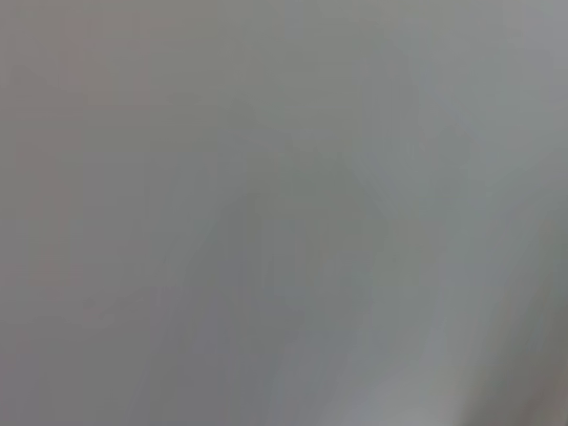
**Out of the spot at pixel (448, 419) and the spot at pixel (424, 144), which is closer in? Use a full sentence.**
Of the spot at pixel (448, 419) and the spot at pixel (424, 144), the one in front from the camera's view is the spot at pixel (424, 144).

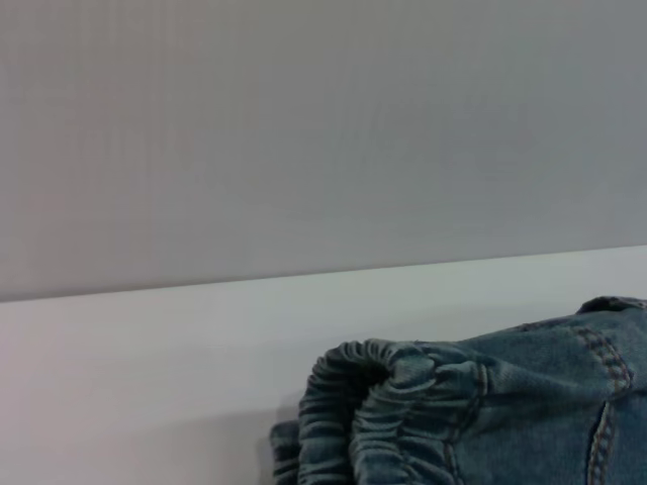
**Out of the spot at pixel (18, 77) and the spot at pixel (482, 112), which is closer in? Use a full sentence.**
Of the spot at pixel (18, 77) and the spot at pixel (482, 112), the one in front from the camera's view is the spot at pixel (18, 77).

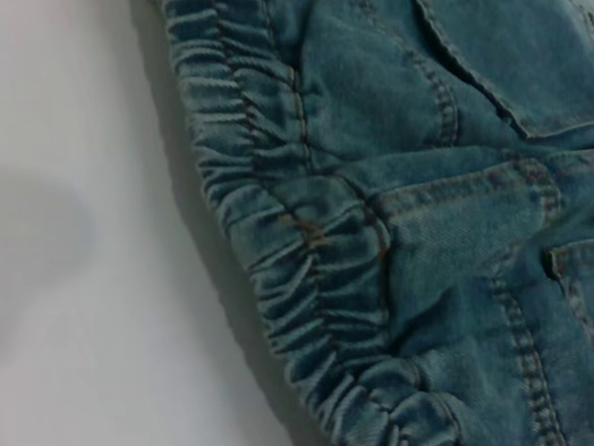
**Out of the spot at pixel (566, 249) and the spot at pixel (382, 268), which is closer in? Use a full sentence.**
Of the spot at pixel (566, 249) and the spot at pixel (382, 268), the one in front from the camera's view is the spot at pixel (382, 268).

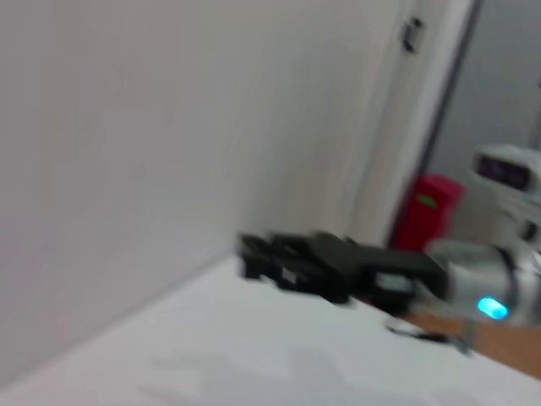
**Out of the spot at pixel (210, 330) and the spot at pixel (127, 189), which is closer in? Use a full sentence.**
Of the spot at pixel (210, 330) and the spot at pixel (127, 189), the one in front from the camera's view is the spot at pixel (127, 189).

